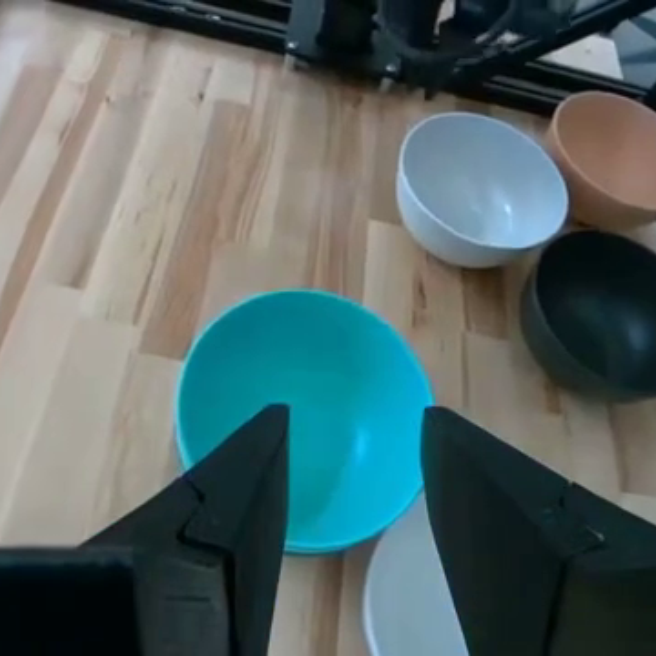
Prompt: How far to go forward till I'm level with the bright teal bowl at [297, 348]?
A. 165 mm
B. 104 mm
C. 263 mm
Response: C

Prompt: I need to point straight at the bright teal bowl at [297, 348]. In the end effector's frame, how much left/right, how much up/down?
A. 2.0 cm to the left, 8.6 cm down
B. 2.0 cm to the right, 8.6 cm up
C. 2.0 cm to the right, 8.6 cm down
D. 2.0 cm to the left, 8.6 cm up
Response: A

